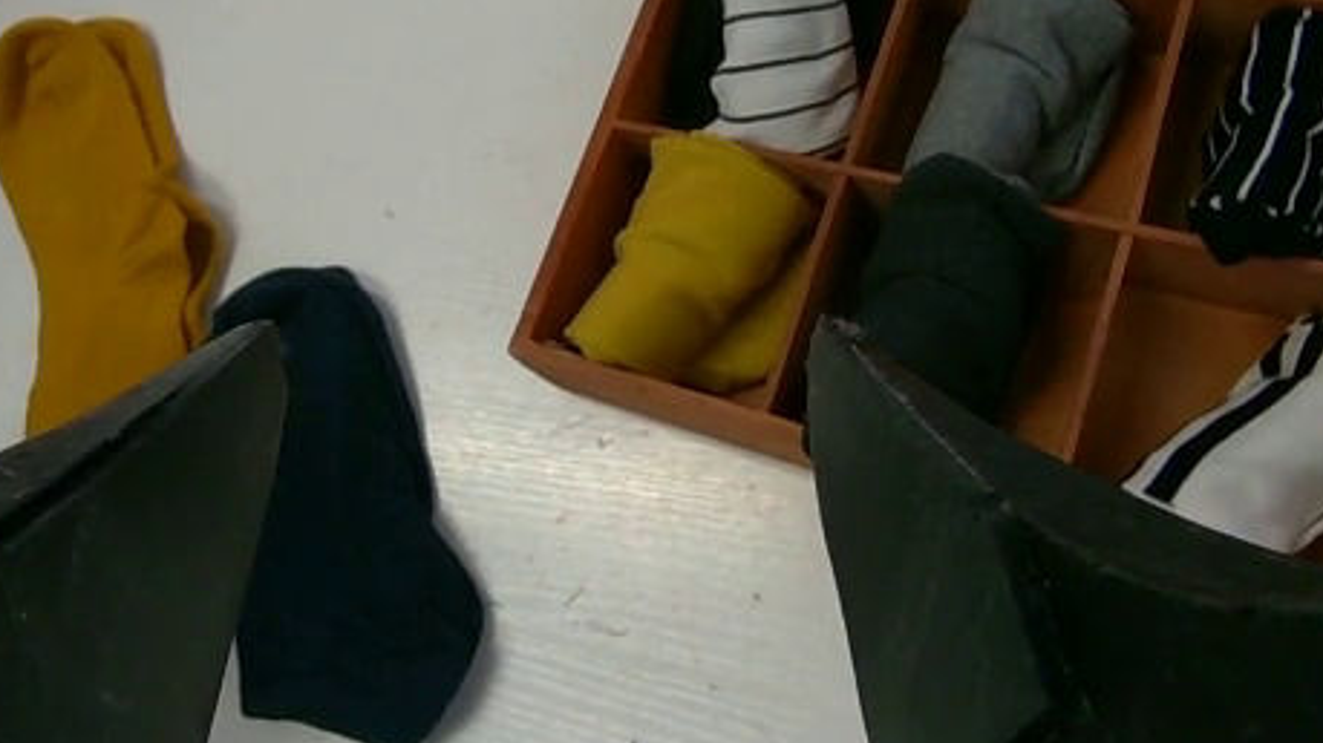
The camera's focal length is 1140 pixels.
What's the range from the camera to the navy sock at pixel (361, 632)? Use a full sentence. The image puts the navy sock at pixel (361, 632) at a depth of 39.5 centimetres.
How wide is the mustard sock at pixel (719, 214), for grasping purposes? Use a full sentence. From the image, the width of the mustard sock at pixel (719, 214) is estimated at 4.7 centimetres.
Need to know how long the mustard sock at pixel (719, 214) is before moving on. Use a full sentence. The estimate for the length of the mustard sock at pixel (719, 214) is 7.9 centimetres.
